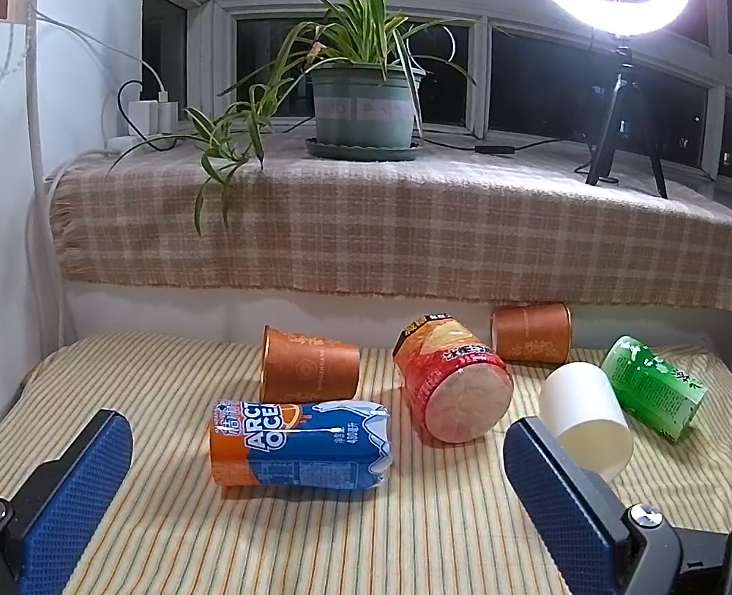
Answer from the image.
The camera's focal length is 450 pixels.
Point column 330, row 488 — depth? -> 11.6 in.
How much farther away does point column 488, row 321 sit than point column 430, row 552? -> 9.1 in.
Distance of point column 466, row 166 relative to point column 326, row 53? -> 8.4 in.
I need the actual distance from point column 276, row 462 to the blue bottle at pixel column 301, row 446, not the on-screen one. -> 0.8 in.
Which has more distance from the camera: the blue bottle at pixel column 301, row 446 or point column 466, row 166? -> Point column 466, row 166.
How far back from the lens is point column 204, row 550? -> 9.6 in.
